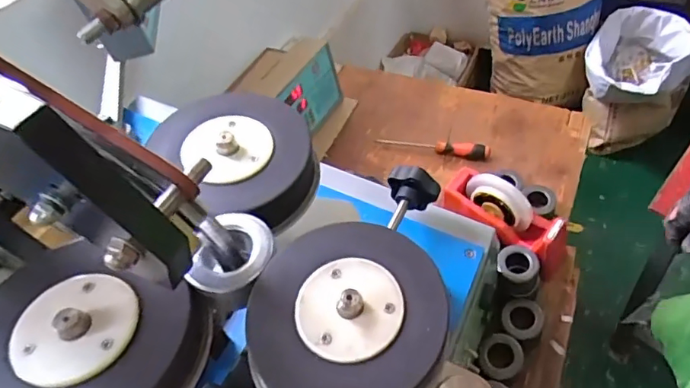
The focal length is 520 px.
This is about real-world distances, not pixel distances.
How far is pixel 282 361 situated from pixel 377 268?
0.085 meters

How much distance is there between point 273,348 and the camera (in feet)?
1.137

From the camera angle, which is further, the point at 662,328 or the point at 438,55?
the point at 438,55

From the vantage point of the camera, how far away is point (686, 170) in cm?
79.5

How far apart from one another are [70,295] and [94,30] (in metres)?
0.244

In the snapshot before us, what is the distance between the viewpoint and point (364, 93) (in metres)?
1.110

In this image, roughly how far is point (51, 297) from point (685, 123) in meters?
1.793

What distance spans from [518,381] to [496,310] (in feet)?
0.325

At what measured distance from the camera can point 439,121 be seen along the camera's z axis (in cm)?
108.8

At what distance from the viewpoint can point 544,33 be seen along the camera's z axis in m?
1.526

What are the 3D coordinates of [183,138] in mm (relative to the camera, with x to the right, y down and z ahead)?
(-131, -48, 462)

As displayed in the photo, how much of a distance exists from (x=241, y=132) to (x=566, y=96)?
4.931 feet

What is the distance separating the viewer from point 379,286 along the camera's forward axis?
368 millimetres

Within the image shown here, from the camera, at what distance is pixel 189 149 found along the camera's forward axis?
454 mm

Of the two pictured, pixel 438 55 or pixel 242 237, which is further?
pixel 438 55

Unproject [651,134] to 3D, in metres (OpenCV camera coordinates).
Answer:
(1.020, -0.195, 1.587)

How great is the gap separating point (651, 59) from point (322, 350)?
1640 millimetres

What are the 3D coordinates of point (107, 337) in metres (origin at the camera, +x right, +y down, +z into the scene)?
(-0.144, 0.088, 0.365)

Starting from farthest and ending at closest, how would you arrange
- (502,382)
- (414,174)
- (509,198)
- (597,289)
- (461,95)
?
(597,289) → (461,95) → (509,198) → (502,382) → (414,174)

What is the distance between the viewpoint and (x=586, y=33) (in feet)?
4.949

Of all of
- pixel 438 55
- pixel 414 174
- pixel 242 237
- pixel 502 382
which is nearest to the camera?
pixel 242 237

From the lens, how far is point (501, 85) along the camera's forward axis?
5.642ft

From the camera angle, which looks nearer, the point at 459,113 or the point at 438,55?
the point at 459,113
